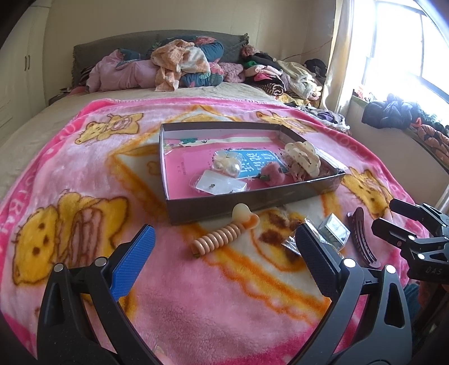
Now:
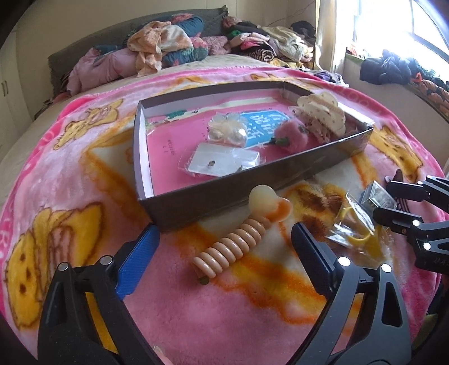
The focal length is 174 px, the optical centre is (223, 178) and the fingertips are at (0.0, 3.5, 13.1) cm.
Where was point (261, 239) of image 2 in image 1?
[236, 237]
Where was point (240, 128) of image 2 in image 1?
[236, 164]
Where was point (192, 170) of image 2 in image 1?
[198, 188]
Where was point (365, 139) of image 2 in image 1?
[336, 182]
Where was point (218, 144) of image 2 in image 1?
[218, 172]
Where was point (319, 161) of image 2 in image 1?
[288, 195]
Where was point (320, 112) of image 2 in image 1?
[300, 157]
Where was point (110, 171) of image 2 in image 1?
[135, 177]
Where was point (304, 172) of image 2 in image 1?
[276, 201]
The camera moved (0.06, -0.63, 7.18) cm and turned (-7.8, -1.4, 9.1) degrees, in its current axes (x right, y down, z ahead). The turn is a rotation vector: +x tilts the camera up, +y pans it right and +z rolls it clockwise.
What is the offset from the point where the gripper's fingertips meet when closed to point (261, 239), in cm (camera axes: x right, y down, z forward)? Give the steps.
Match in image 1: (236, 237)
Lens distortion: small
With the camera's turn undone = (236, 237) rotated by (7.8, 1.4, -9.1) degrees = (247, 209)
Shift in y = 209 - 239 = -30 px
Pixels from centre = 209 - 178 = 31 px
Depth = (focal length · move down - pixels from centre · move ahead) / shift = (174 · (-0.63) - 31 · 7.18) / (-30) = (-109.62 - 222.58) / (-30) = -332.2 / (-30) = 11.1 cm
Right of the camera ≈ 2.5 cm
Down from the camera ≈ 4.1 cm
From the fingertips = (right, down, depth) - fingertips = (2.5, 4.1, 11.1) - (0.0, 3.5, 13.1) = (2.5, 0.6, -2.0) cm
Between the fingers? maybe
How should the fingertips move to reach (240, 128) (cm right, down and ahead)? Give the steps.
Match in image 1: (236, 164)
Lens distortion: small
With the camera's turn undone = (236, 164) rotated by (7.8, 1.4, -9.1) degrees = (236, 138)
Shift in y = 138 - 128 = 10 px
Pixels from centre = 138 - 178 = -40 px
Depth = (focal length · move down - pixels from centre · move ahead) / shift = (174 · (-0.63) - (-40) · 7.18) / 10 = (-109.62 - (-287.2)) / 10 = 177.58 / 10 = 17.8 cm
Right of the camera ≈ 1.7 cm
Down from the camera ≈ -5.3 cm
From the fingertips = (right, down, depth) - fingertips = (1.7, -5.3, 17.8) - (0.0, 3.5, 13.1) = (1.7, -8.8, 4.7) cm
Between the fingers? no
